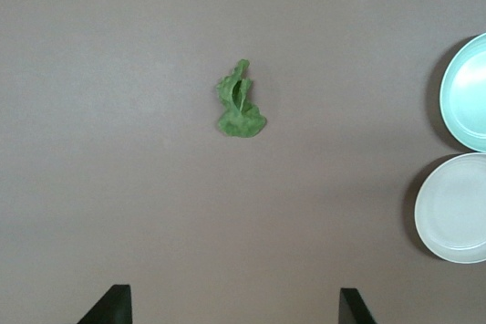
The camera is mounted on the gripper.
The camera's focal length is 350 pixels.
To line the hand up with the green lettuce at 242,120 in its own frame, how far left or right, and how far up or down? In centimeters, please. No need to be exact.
Move 2 centimeters left and 11 centimeters up.
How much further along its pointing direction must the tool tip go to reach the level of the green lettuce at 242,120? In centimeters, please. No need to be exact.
The green lettuce at 242,120: 42 centimeters.
